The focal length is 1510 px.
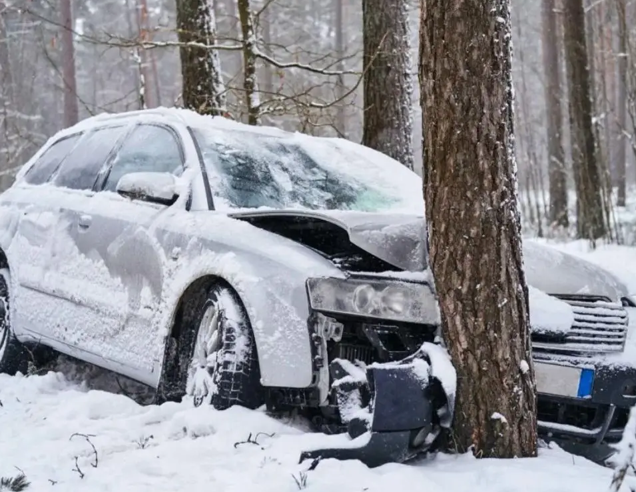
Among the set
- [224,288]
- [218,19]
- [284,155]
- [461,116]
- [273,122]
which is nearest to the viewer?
[461,116]

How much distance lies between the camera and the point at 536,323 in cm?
657

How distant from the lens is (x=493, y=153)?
5.96 m

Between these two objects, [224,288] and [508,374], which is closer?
[508,374]

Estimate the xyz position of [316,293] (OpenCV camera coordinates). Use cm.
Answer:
(-1, 20, 634)

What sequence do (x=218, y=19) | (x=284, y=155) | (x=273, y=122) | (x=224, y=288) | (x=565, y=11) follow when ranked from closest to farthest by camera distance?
(x=224, y=288)
(x=284, y=155)
(x=565, y=11)
(x=273, y=122)
(x=218, y=19)

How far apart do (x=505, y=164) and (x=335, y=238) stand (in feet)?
5.33

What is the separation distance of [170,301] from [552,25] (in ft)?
112

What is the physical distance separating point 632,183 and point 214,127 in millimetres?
61538

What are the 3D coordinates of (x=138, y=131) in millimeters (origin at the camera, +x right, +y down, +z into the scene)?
(-1162, -745, 9783)

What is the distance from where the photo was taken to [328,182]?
9.12 m

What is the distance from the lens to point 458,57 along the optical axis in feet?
19.5

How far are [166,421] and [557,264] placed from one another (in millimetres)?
2032

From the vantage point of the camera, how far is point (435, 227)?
20.3ft

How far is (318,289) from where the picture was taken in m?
6.35

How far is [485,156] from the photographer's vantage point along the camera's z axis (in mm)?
5942

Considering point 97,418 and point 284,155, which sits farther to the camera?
point 284,155

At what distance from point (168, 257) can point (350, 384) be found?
2.13m

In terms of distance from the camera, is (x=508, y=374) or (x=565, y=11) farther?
(x=565, y=11)

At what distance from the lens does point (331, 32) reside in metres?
70.2

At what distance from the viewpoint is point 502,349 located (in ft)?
19.5

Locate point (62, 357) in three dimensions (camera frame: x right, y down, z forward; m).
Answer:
(-1.92, 0.84, 11.37)

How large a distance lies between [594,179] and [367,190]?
43.0 feet
